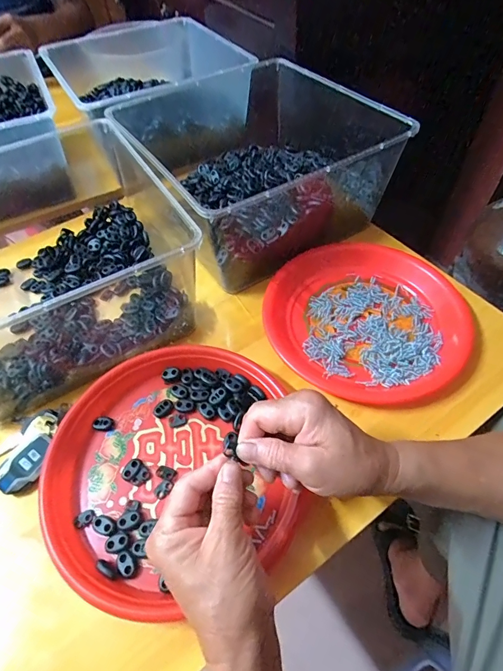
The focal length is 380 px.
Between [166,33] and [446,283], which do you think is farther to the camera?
[166,33]

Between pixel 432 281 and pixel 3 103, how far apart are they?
2.611ft

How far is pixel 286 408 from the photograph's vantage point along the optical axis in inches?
10.50

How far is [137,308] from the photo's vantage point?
0.475 metres

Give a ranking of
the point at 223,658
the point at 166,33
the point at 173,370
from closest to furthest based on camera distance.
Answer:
the point at 223,658 < the point at 173,370 < the point at 166,33

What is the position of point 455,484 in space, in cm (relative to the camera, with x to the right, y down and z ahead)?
(15.1, 11.0, 27.9)

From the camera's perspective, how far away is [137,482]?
1.173 ft

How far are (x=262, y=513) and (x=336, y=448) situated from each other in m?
0.129

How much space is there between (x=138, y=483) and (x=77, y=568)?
0.079 metres

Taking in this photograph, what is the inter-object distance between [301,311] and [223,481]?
0.264 meters

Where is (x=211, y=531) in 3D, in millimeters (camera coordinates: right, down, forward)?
(-25, 124, 239)

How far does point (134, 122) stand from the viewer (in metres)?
0.609

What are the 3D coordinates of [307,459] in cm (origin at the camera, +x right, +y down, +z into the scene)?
(3.7, 8.3, 25.3)

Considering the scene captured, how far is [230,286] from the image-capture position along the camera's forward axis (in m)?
0.484

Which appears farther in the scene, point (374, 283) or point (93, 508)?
point (374, 283)

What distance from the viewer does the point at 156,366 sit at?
0.420 metres

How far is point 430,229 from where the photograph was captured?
1187 millimetres

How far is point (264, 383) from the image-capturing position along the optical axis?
39.9cm

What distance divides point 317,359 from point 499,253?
2.197 feet

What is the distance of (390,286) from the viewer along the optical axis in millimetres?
497

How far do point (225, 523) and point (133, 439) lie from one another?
0.180 m

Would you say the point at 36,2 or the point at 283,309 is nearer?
the point at 283,309

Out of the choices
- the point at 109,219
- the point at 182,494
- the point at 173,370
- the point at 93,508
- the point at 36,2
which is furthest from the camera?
the point at 36,2
